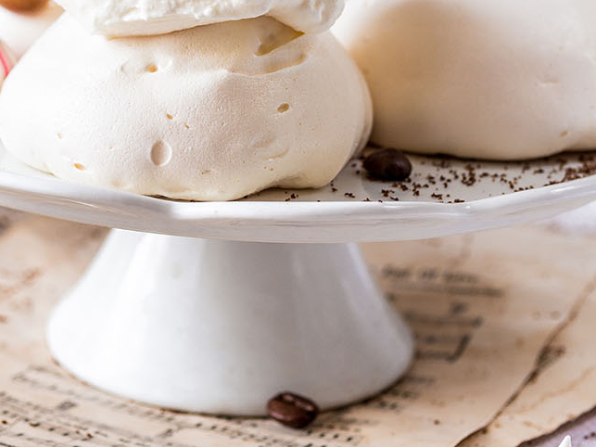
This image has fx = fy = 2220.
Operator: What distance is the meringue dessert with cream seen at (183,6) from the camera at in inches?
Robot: 18.1
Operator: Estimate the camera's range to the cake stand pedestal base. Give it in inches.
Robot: 20.7
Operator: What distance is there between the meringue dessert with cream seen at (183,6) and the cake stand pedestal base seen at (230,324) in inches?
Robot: 3.9
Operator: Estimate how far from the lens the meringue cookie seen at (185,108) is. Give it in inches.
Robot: 18.4
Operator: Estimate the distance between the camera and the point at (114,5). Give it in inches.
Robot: 18.2
